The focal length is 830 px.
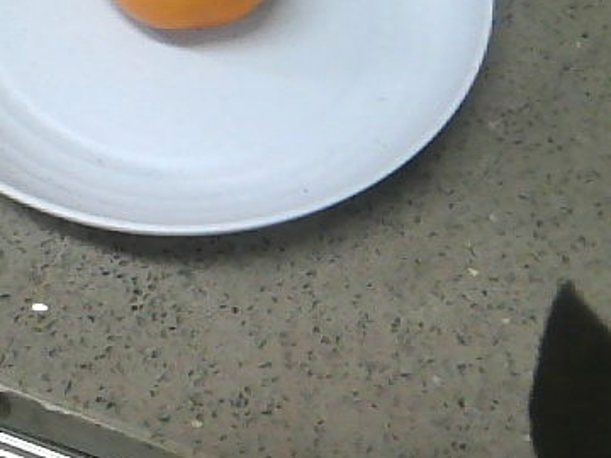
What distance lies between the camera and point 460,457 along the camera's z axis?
264 millimetres

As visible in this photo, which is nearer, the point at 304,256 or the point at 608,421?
the point at 608,421

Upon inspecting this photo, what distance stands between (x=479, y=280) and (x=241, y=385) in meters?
0.089

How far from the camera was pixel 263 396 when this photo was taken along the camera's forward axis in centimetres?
26.2

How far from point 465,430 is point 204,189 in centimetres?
11.2

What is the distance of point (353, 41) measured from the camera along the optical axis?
0.321 m

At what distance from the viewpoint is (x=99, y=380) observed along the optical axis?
0.255m

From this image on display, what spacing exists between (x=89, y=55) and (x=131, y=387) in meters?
0.124

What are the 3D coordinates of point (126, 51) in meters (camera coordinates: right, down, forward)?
(-0.067, -0.066, 0.304)

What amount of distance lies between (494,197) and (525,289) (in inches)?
1.37

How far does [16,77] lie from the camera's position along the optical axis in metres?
0.292

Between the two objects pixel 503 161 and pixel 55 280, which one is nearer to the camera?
pixel 55 280

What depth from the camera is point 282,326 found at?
27.2 centimetres

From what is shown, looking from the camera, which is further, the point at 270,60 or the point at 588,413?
the point at 270,60

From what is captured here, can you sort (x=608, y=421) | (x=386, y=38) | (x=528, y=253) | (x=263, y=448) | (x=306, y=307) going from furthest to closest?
(x=386, y=38)
(x=528, y=253)
(x=306, y=307)
(x=263, y=448)
(x=608, y=421)

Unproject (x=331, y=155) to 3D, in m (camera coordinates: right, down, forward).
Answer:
(0.009, -0.026, 0.292)

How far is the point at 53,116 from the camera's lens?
0.288 metres

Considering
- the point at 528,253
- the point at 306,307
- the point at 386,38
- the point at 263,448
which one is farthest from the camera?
the point at 386,38

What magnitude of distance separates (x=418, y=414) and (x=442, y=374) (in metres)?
0.016

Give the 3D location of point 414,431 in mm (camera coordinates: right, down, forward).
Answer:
(33, 61, 265)

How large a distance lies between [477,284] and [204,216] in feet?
0.313

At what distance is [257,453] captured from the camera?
0.834 ft

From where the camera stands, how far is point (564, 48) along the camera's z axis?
0.340 m
